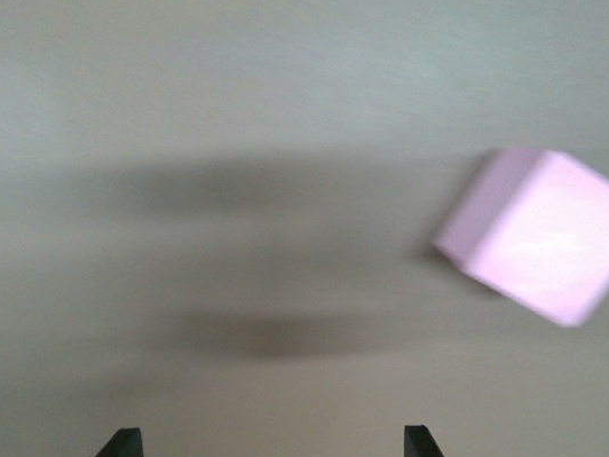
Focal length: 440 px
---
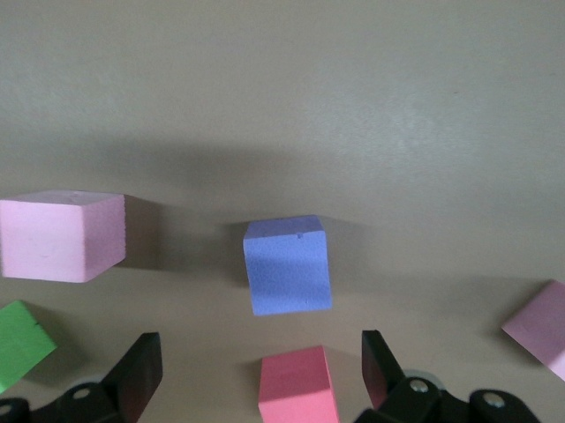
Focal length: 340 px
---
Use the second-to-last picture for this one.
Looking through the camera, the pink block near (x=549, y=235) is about 7.6 in away.
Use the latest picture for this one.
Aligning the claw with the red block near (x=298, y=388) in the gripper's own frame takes 0.9 in right and 3.7 in down.
